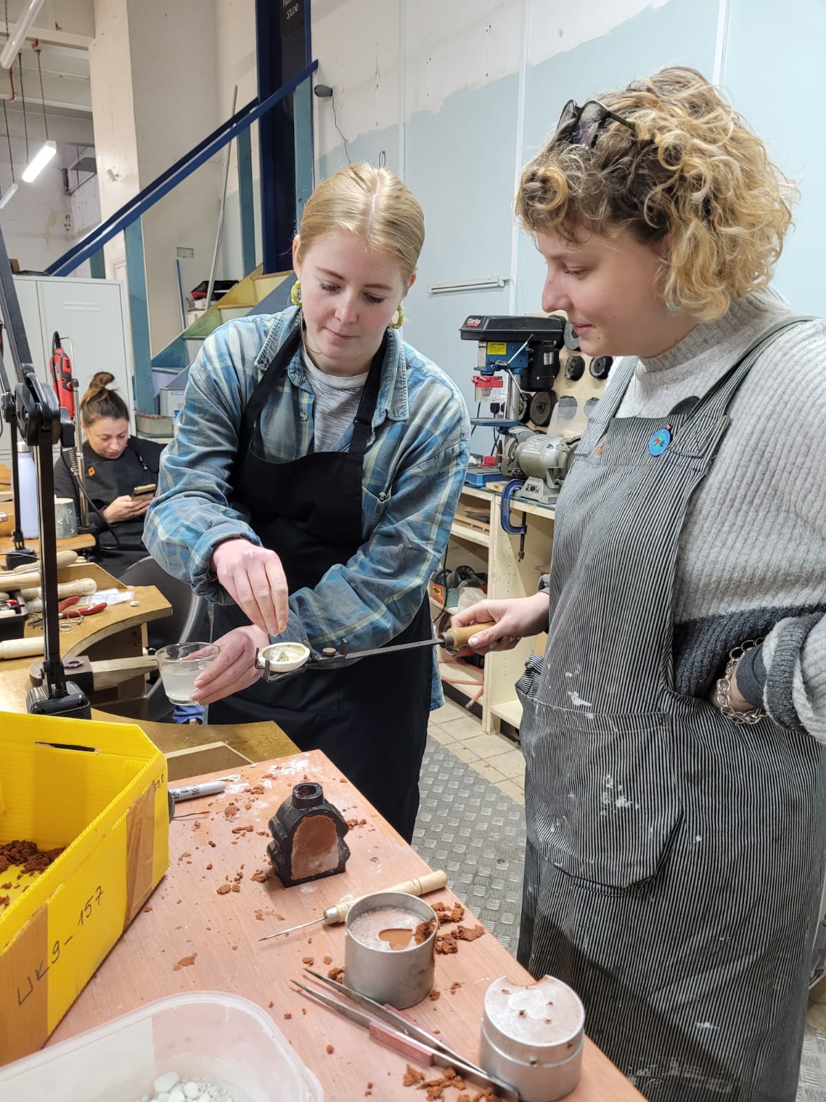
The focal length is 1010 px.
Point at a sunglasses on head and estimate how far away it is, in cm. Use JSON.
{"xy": [586, 122], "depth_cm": 93.0}
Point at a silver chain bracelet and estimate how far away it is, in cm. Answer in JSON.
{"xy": [727, 687], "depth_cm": 92.8}
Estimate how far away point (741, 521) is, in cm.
91.1
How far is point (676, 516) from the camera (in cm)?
93.3
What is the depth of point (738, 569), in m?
0.92
